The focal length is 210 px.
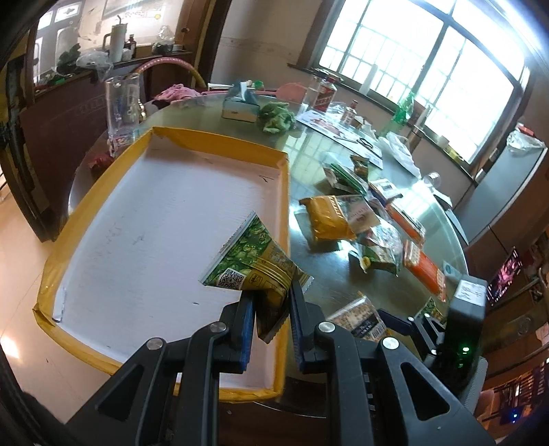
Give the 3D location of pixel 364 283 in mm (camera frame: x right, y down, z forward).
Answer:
(142, 79, 297)

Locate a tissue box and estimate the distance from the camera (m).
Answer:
(240, 106), 0.424 m

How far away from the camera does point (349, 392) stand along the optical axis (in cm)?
4.6

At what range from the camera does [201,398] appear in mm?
44

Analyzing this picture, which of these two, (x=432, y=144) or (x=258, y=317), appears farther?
(x=432, y=144)

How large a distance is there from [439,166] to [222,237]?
1.848 metres

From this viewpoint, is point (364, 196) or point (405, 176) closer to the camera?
point (364, 196)

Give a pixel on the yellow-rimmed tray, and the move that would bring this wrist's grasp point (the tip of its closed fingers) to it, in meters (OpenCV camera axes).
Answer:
(154, 220), offset (-0.134, -0.049, 0.087)

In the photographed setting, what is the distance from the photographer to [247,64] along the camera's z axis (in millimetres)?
1422

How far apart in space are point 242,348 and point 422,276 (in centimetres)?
34.4

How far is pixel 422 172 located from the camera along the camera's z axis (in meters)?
1.383

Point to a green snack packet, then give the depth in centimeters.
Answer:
(254,264), 10.7 centimeters

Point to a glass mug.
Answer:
[122,106]

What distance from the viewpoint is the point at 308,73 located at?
1.321m

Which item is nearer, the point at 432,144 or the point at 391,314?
the point at 391,314

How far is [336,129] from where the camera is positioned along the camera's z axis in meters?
0.642

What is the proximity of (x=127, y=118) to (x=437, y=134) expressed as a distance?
1967 millimetres

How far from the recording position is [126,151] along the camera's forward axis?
21.8 centimetres

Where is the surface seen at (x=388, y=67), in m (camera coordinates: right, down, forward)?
(0.967, -1.367, 1.155)

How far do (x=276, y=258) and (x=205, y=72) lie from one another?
1.948 meters

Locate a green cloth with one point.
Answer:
(276,117)

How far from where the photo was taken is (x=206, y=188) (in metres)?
0.269
